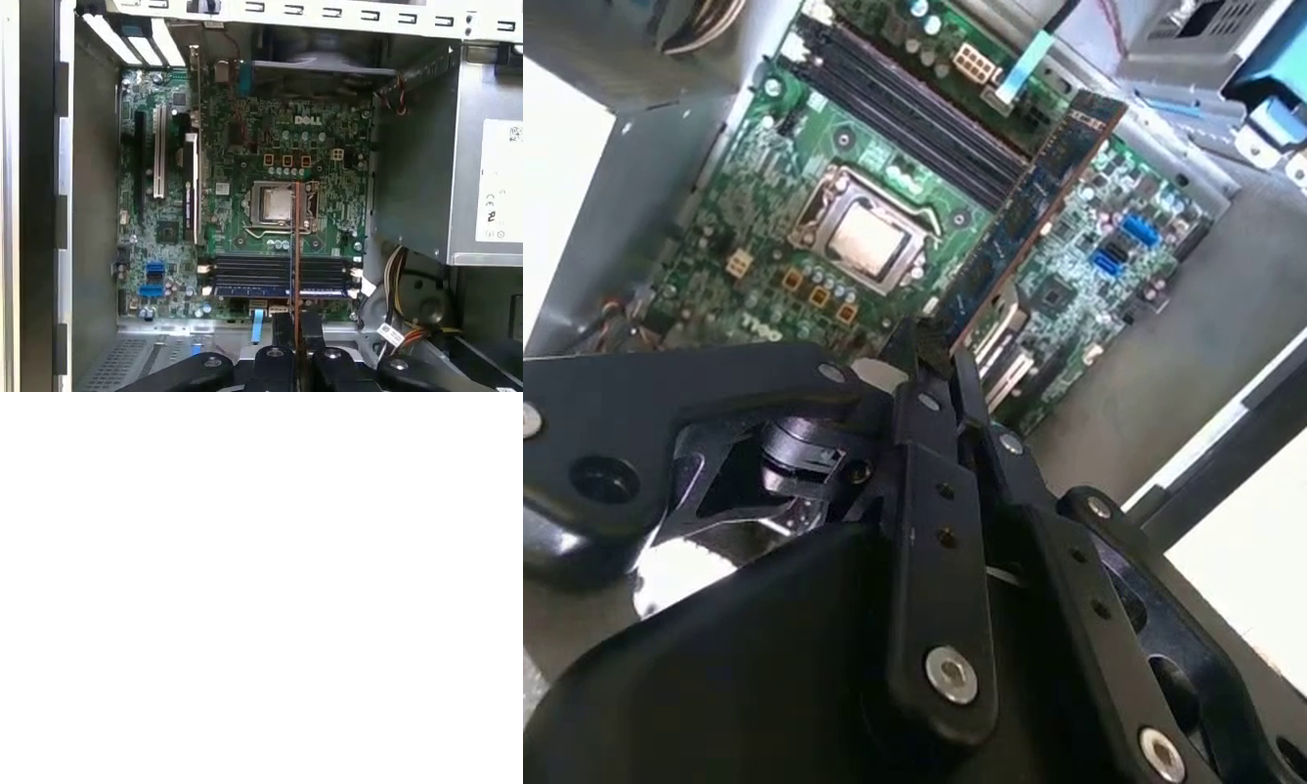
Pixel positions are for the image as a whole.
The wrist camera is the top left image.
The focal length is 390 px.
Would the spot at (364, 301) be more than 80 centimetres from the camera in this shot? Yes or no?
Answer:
No
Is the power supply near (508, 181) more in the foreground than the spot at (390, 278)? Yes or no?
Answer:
Yes
